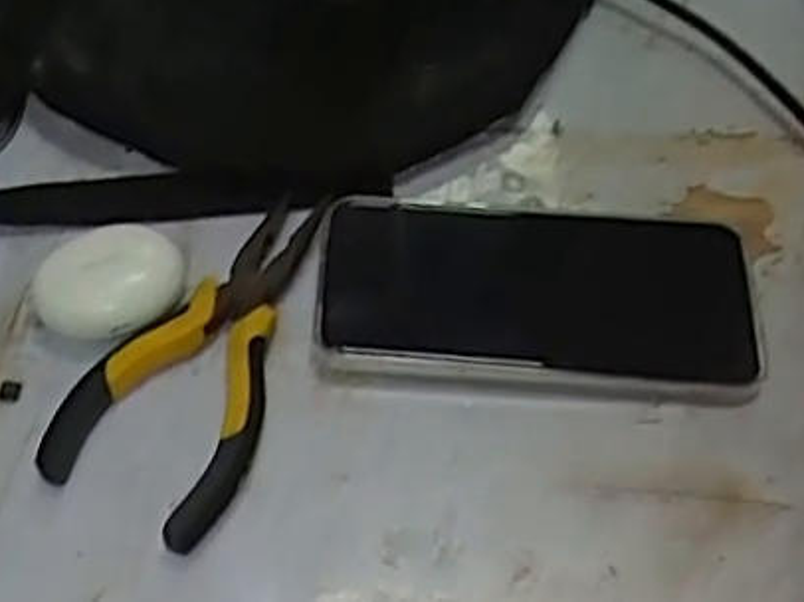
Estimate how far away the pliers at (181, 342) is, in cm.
43.2
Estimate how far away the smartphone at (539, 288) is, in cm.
44.0
